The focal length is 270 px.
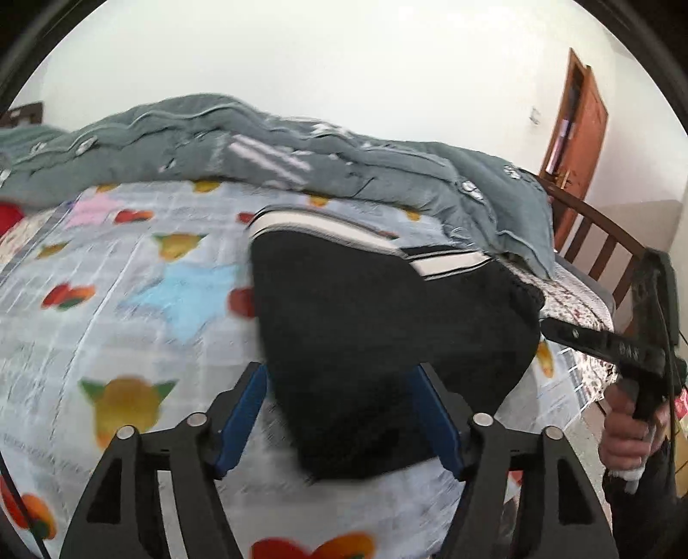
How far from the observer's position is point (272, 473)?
0.455 feet

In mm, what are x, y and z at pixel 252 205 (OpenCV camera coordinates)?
(-168, -177, 464)

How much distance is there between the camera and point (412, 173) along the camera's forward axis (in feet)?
1.864

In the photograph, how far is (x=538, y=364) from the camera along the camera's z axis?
0.950ft

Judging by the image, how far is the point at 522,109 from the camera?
2.798 feet

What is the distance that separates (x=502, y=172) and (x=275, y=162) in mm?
705

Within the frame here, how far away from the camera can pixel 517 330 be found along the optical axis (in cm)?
29.0

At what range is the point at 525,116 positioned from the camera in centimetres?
87.6

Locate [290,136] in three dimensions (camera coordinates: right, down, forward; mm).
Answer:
(-108, -346, 487)

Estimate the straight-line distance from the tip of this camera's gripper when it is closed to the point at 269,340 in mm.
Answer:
68

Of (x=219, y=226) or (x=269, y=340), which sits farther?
(x=219, y=226)

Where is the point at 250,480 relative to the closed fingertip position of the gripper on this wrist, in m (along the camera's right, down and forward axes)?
(-0.057, 0.080, 0.001)

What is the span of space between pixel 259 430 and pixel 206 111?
622mm

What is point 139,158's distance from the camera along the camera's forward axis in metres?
0.397

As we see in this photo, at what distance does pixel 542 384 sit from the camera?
0.891 feet

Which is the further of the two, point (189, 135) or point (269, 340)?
point (189, 135)

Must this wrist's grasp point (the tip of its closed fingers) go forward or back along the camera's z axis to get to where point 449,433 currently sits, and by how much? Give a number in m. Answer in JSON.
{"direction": "back", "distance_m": 0.062}

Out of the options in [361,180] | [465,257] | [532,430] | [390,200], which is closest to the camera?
[532,430]

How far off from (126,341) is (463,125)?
46.86 inches

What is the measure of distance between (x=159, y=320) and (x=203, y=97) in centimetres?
55.5

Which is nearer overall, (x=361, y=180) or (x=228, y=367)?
(x=228, y=367)

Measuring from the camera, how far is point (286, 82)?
583 millimetres

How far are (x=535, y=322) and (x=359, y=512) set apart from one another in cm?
34.5

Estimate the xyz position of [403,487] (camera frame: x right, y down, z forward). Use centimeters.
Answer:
(4.5, 13.6, 15.1)

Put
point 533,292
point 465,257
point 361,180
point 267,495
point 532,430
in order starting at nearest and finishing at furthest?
point 267,495, point 532,430, point 533,292, point 465,257, point 361,180

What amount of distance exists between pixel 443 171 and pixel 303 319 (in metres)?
0.594

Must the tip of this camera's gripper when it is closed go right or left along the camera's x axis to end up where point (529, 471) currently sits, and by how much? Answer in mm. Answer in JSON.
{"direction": "right", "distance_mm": 60}
